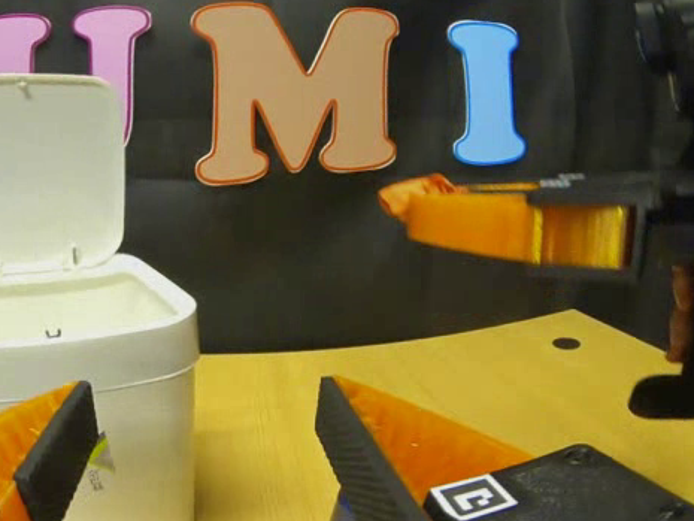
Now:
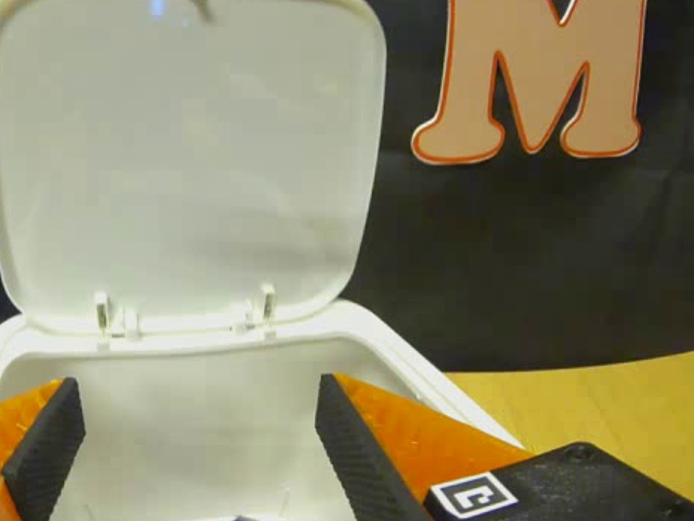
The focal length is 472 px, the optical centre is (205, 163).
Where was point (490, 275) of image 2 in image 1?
[281, 266]
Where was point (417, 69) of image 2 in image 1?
[195, 118]
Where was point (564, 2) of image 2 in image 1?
[310, 57]
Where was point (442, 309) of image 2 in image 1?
[248, 297]
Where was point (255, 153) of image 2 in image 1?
[54, 166]
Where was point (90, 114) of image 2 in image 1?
out of view
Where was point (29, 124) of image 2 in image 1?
out of view
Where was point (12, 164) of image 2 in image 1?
out of view
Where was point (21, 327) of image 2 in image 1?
out of view
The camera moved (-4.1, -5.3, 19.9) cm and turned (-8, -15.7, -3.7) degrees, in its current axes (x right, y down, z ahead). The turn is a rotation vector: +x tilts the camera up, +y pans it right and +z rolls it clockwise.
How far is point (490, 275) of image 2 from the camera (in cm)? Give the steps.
Same point in image 1: (281, 266)
Lens distortion: too large to triangulate
Depth ~ 47.8 cm
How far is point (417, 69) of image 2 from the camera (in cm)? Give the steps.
Same point in image 1: (195, 118)
Lens distortion: too large to triangulate
Depth ~ 44.1 cm
